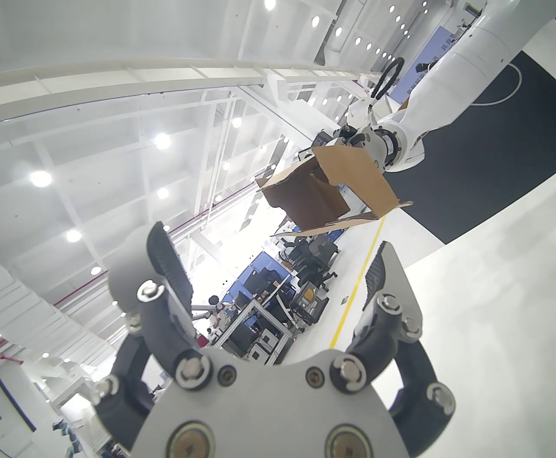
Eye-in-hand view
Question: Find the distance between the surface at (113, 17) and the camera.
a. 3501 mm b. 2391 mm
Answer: a

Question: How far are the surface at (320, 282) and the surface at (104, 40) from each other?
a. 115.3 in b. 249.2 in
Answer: b

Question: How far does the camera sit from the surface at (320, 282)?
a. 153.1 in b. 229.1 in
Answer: a

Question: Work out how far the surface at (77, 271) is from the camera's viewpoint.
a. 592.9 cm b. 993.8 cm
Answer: a

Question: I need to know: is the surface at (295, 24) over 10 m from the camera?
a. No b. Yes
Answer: a

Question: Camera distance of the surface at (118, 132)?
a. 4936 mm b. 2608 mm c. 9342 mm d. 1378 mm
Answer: a

